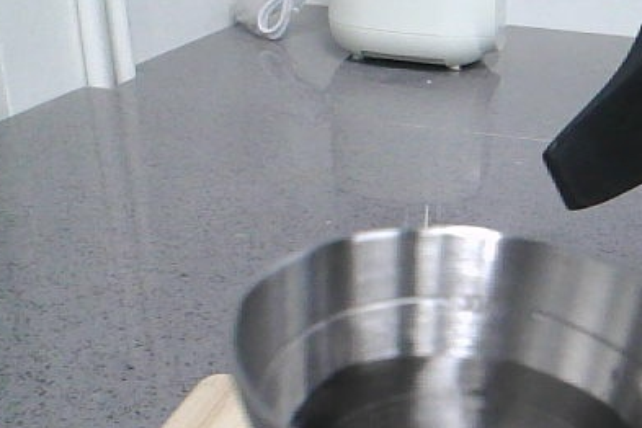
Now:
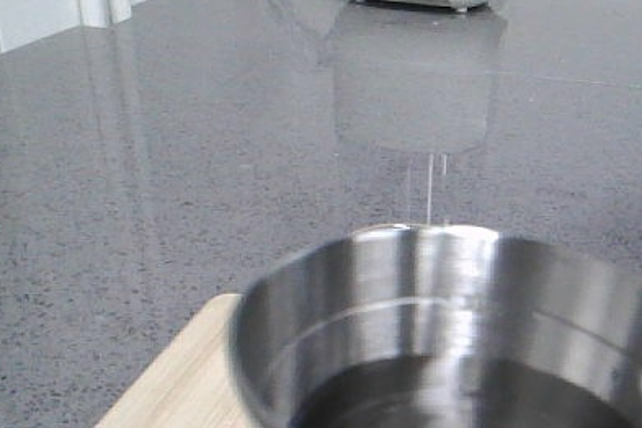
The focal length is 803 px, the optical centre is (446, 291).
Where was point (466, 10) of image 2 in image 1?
[459, 68]
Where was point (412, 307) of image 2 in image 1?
moved
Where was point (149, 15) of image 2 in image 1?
[152, 75]
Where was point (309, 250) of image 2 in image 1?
moved
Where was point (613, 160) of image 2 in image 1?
[594, 227]
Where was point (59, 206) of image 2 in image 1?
[61, 279]
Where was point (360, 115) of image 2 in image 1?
[352, 180]
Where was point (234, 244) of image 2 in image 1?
[227, 317]
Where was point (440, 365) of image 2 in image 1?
moved
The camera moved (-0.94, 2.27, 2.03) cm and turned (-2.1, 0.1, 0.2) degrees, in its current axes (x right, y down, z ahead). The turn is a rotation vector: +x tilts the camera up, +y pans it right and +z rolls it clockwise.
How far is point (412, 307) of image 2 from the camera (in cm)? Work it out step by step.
Same point in image 1: it moved, so can't triangulate
Depth by eye ≈ 9.9 cm
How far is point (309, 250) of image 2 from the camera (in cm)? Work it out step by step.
Same point in image 1: it moved, so can't triangulate
Depth by eye ≈ 8.7 cm
